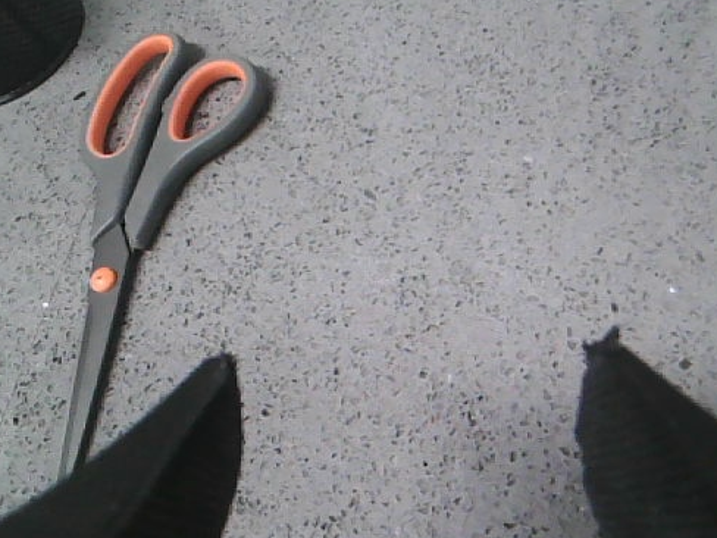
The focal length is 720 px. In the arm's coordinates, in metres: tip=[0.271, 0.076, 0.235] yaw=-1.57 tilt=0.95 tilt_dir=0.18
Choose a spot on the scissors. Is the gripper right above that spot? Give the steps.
Scissors: pixel (141, 177)
Going straight down, the gripper lands at: (516, 519)
Offset right in the picture ~ -0.137 m
Offset up in the picture ~ 0.136 m
Picture right, in the arm's axes = (cos(yaw), sin(yaw)) = (cos(-1.57), sin(-1.57)) = (0.001, -1.000)
Picture up, in the arm's axes = (-sin(yaw), cos(yaw)) = (1.000, 0.001)
Move = offset right * picture right + offset up * picture up = -0.137 * (0.001, -1.000) + 0.136 * (1.000, 0.001) = (0.136, 0.137) m
New position = tip + move = (0.271, 0.076) + (0.136, 0.137) = (0.407, 0.213) m
Distance to move = sqrt(0.136**2 + 0.137**2) = 0.193 m
Lined up (within 0.02 m)? 0.193 >= 0.02, so no
